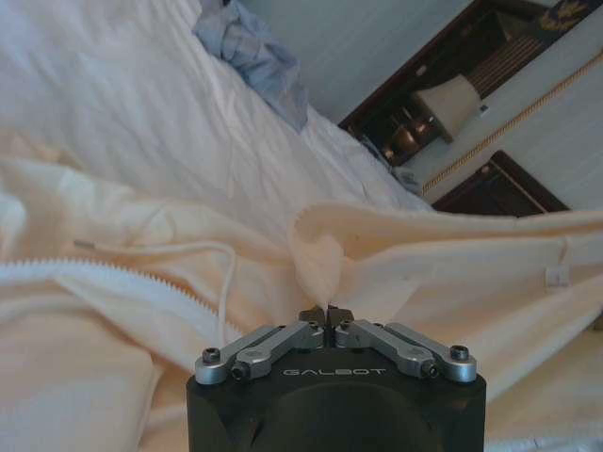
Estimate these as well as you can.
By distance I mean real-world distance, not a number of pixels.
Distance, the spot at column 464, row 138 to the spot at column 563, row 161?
68.6cm
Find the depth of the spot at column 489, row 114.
251.7cm
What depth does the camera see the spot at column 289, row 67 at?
114.8cm
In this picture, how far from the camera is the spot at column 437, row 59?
344.6cm
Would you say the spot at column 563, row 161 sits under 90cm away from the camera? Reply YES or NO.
NO
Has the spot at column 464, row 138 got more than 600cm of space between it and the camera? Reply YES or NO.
NO
